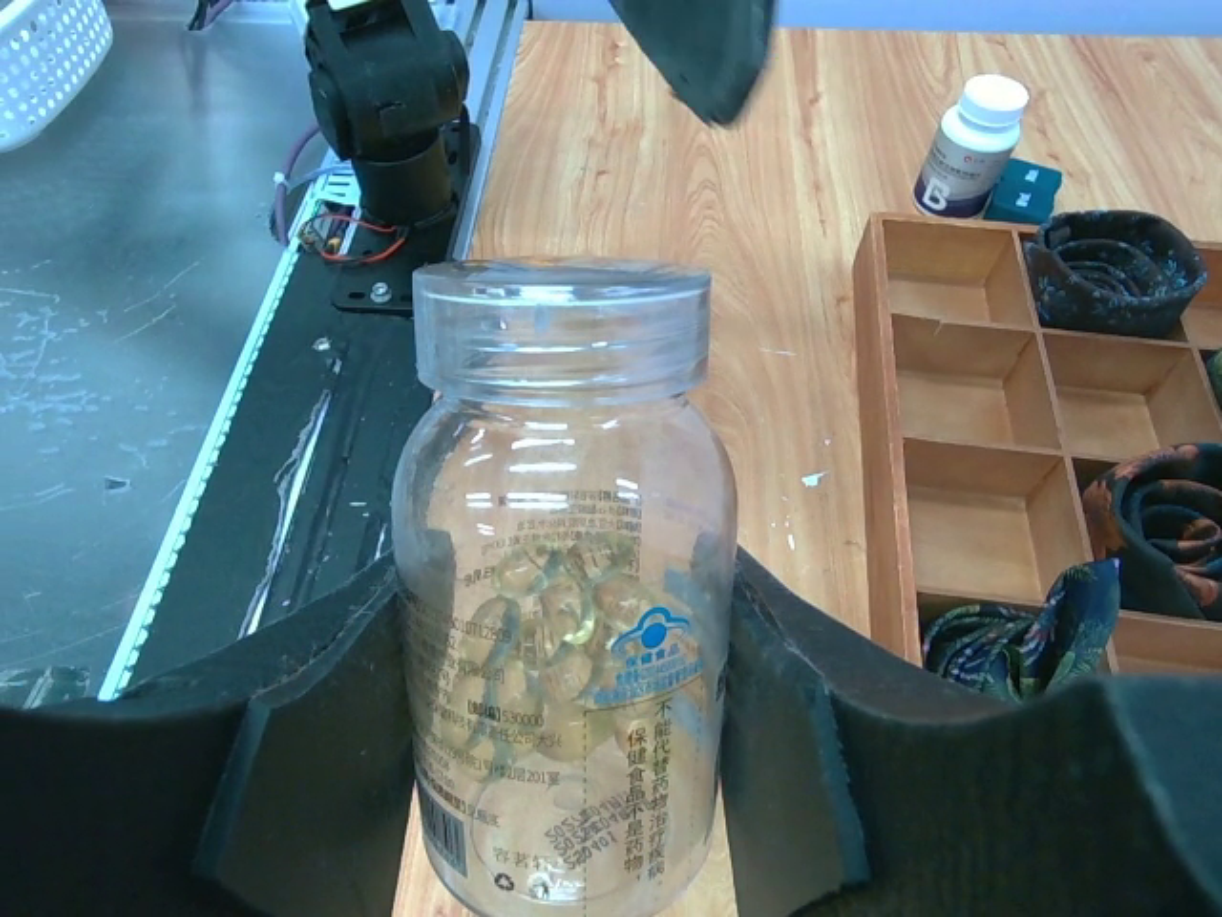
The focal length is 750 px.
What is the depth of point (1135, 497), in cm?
33.7
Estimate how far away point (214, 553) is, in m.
0.395
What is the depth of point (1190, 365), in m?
0.406
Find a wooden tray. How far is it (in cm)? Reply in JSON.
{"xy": [995, 411], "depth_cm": 44.0}
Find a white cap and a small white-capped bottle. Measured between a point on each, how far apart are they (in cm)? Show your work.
White cap: at (995, 100), depth ≈ 46.6 cm
Small white-capped bottle: at (978, 134), depth ≈ 47.7 cm
Gap across the image ≈ 1.8 cm
Depth gap = 47.7 − 46.6 = 1.1 cm
Distance = √(gap across the image² + depth gap²) = √(1.8² + 1.1²) = 2.1 cm
